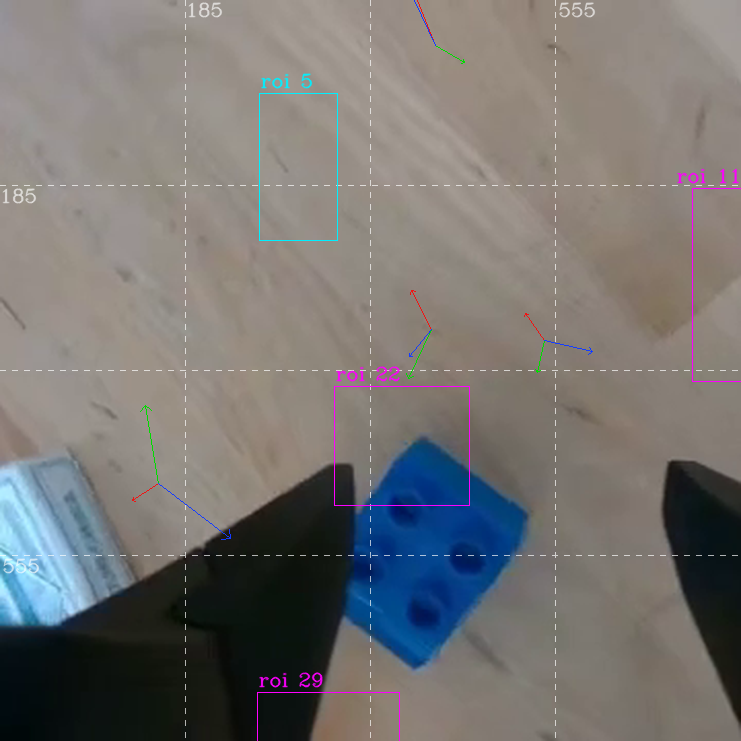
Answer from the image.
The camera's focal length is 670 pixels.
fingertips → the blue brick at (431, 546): 3.0 cm
